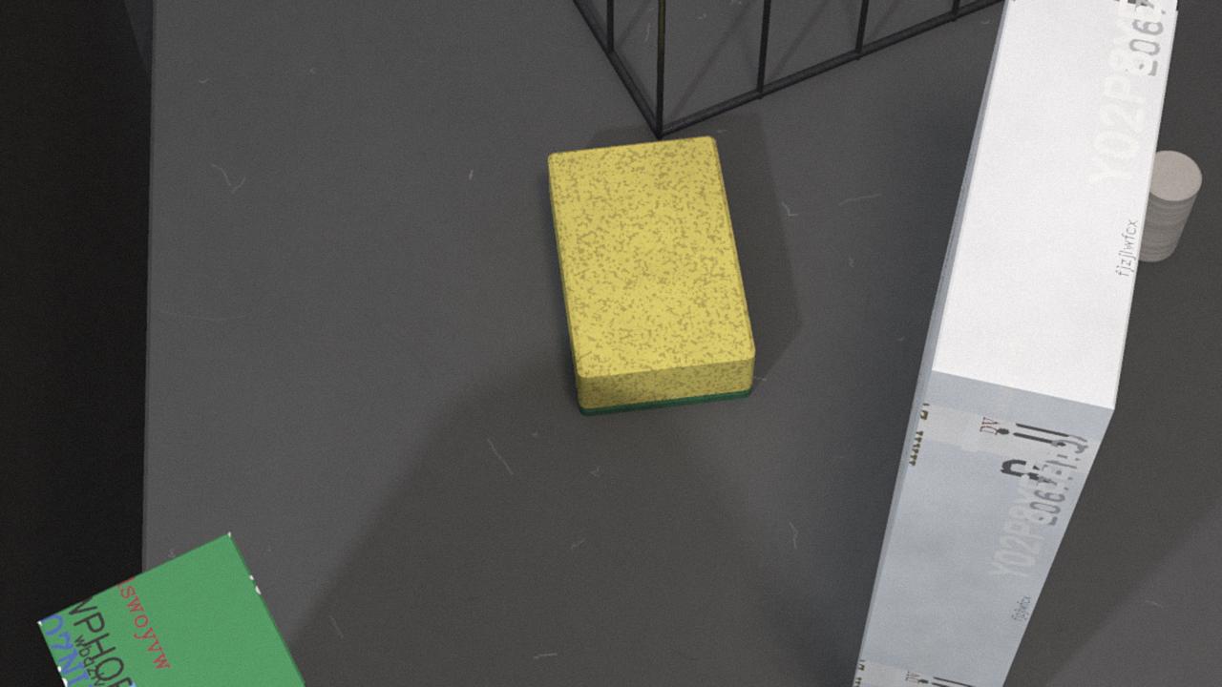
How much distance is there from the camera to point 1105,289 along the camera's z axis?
619 millimetres

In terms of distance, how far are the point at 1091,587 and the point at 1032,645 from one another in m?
0.036

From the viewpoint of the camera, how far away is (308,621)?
88.0 centimetres

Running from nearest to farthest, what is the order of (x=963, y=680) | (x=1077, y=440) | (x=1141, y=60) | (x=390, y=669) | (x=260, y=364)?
(x=1077, y=440) < (x=1141, y=60) < (x=963, y=680) < (x=390, y=669) < (x=260, y=364)

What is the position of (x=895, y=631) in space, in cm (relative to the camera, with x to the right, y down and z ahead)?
(9.9, 10.0, 76.1)

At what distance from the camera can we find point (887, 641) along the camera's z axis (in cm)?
77.1

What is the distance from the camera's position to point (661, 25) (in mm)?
927

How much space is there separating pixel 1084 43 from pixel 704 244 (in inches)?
11.32

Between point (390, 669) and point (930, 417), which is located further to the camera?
point (390, 669)

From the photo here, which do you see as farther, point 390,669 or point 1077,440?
point 390,669

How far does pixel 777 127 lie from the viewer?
1002 millimetres

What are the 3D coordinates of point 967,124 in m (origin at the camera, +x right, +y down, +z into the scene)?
(0.163, -0.100, 1.002)

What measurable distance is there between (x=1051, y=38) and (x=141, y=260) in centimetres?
129.4

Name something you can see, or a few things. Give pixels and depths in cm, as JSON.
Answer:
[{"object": "sponge", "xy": [650, 277], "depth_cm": 91.9}]

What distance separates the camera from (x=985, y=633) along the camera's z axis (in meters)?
0.744

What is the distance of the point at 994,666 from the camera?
30.15 inches

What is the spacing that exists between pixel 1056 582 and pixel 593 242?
23.8 cm

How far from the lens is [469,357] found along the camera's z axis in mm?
942
